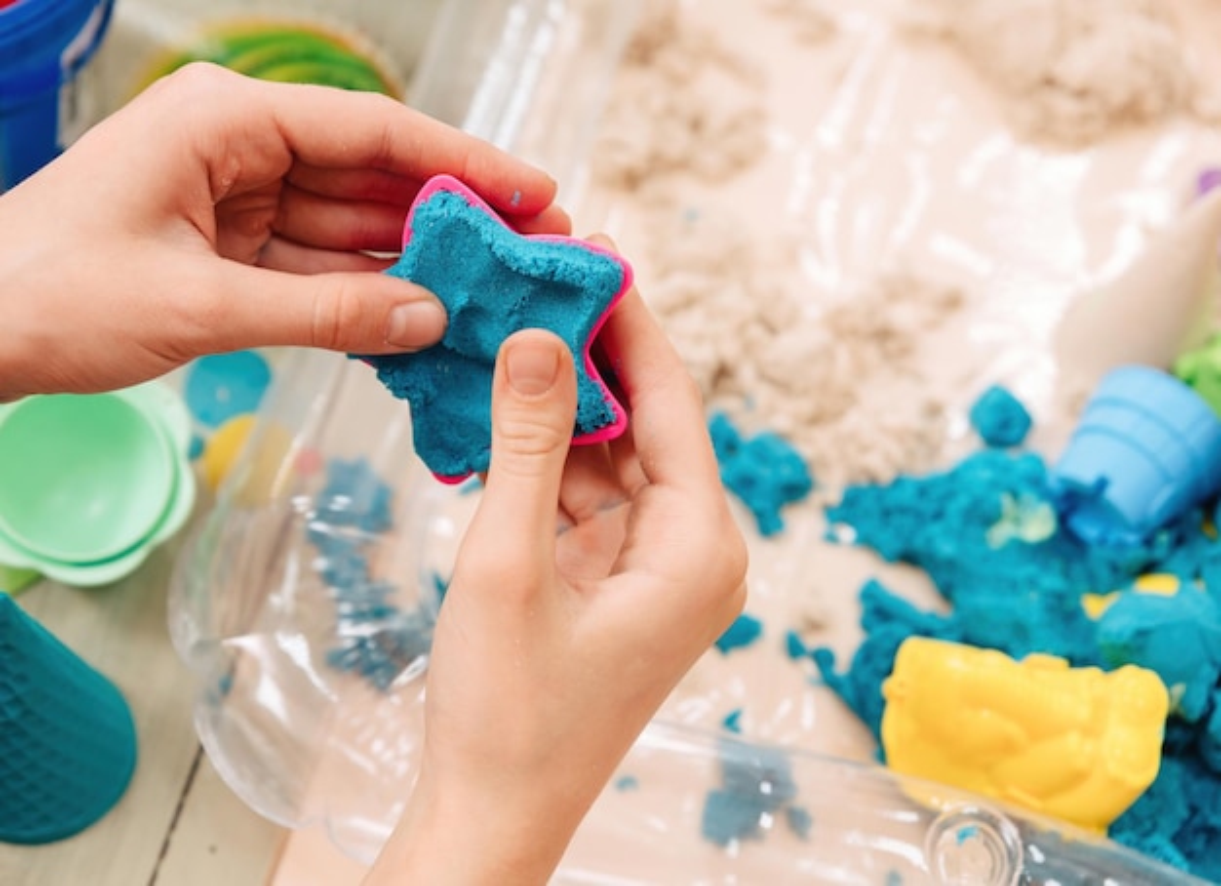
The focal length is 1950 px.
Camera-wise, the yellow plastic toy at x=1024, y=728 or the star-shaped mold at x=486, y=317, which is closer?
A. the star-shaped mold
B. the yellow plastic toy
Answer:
A. the star-shaped mold
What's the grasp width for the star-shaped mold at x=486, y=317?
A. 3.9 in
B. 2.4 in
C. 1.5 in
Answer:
B. 2.4 in
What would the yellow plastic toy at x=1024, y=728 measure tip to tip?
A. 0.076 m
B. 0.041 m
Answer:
A. 0.076 m
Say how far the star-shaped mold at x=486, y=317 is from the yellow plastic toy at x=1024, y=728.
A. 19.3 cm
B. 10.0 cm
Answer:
A. 19.3 cm
